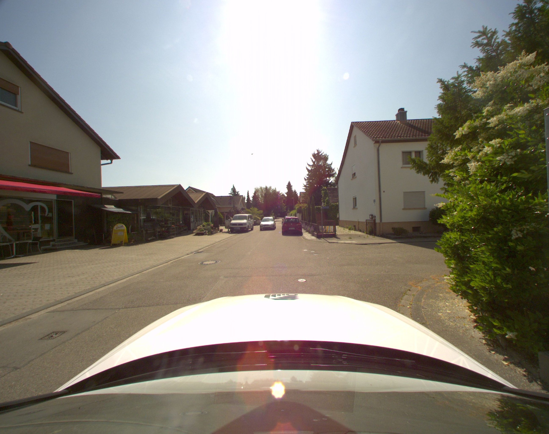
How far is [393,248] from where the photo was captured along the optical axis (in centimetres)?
906

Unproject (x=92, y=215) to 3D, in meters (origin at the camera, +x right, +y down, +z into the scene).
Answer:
(-12.58, 0.00, 13.92)

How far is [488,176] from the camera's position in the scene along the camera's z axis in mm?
2678

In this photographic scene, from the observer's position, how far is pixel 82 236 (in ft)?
42.9

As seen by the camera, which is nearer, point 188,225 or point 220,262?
point 220,262

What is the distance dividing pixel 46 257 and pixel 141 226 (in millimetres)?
6919

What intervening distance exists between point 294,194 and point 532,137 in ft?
219

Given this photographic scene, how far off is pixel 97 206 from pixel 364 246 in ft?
56.0

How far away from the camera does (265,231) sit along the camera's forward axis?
70.1 feet

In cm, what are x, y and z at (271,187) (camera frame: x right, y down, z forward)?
(-233, -893, 6602)

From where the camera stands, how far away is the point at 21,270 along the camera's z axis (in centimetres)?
707

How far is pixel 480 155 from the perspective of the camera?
8.55 ft

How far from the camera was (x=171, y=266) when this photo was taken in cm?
717

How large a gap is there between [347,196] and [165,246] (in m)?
16.2

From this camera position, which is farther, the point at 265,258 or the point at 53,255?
the point at 53,255

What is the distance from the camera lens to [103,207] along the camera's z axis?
14.3 m

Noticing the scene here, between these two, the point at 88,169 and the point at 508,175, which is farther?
the point at 88,169

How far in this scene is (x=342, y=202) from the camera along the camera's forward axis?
22342 mm

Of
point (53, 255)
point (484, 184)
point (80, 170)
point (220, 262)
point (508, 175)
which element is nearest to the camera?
point (508, 175)

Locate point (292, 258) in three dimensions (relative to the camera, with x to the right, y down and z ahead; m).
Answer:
(0.51, 1.53, 7.50)

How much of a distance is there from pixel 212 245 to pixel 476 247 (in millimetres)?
12090

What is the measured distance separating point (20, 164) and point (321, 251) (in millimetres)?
15264

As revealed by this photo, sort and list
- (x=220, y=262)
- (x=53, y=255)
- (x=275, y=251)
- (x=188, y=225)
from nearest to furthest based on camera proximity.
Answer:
(x=220, y=262)
(x=275, y=251)
(x=53, y=255)
(x=188, y=225)
